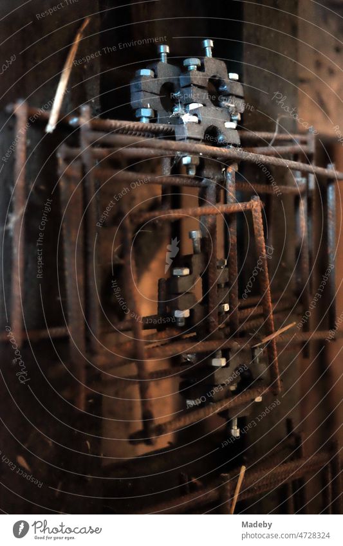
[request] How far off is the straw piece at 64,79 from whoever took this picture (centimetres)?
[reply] About 84.2 cm.
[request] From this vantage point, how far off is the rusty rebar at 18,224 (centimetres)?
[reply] About 82.4 cm.
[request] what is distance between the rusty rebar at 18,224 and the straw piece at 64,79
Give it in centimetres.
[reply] About 16.1 cm.
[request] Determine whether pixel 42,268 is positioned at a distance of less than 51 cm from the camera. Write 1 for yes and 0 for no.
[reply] 0
